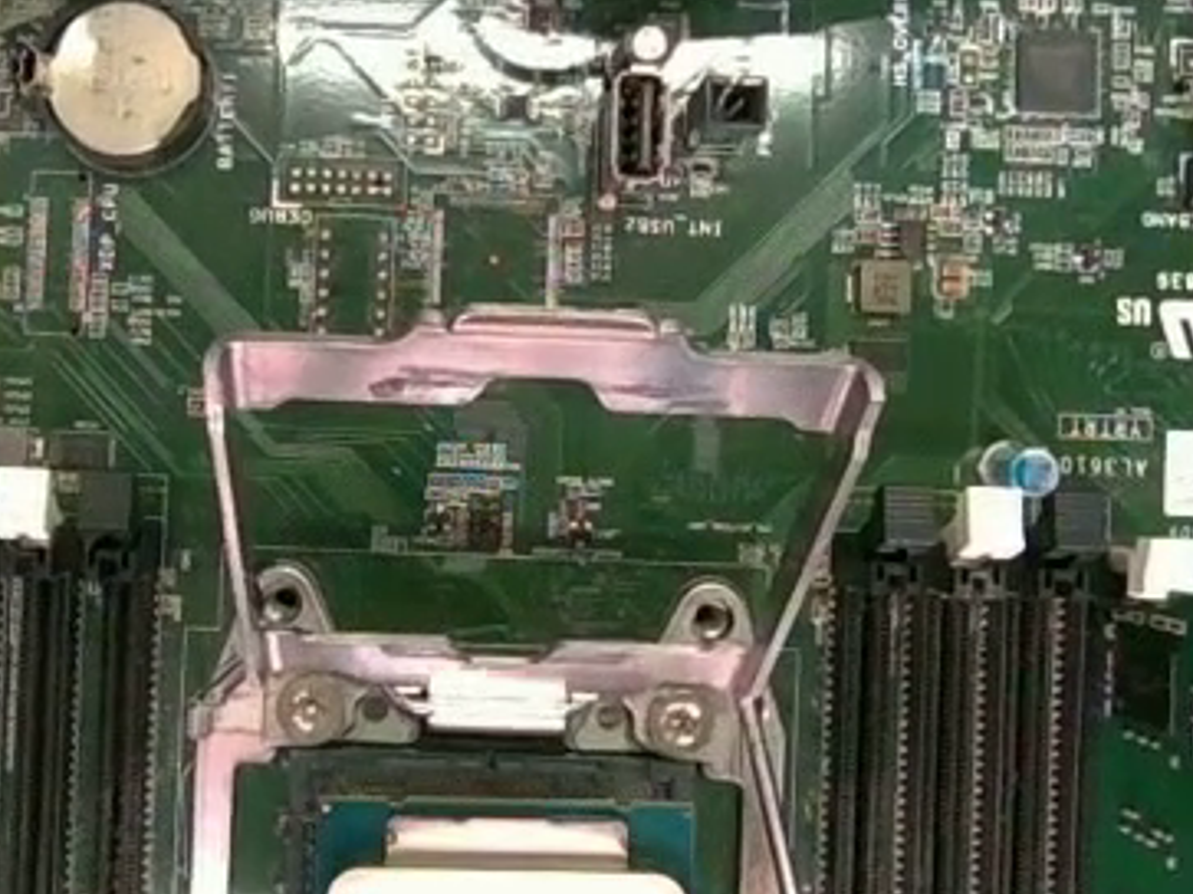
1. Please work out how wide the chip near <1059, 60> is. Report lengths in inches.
I'd estimate 0.4 in.
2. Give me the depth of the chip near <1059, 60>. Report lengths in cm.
Looks like 17.2 cm.
